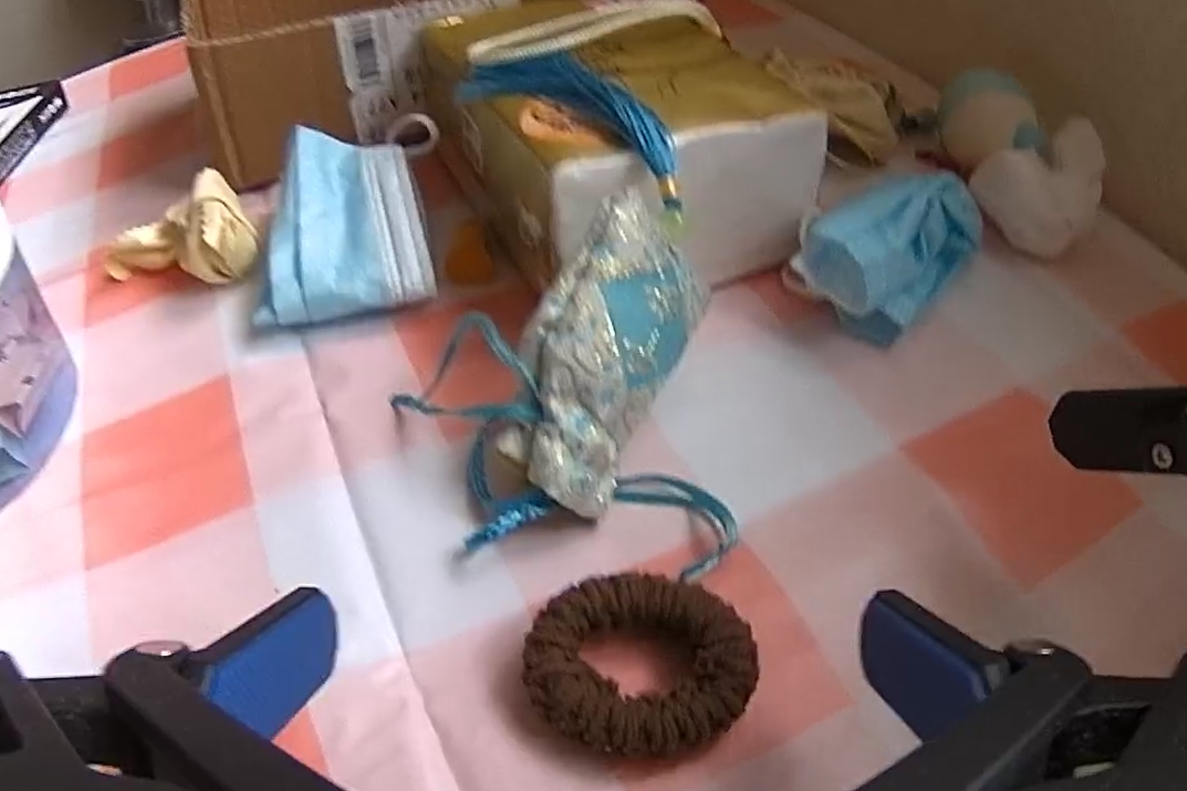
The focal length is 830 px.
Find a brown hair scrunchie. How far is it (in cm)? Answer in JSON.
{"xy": [578, 699], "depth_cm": 15.8}
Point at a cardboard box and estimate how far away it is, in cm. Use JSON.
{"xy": [308, 34], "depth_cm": 27.7}
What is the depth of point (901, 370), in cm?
24.3
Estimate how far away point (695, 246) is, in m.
0.25
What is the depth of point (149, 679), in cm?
8.3
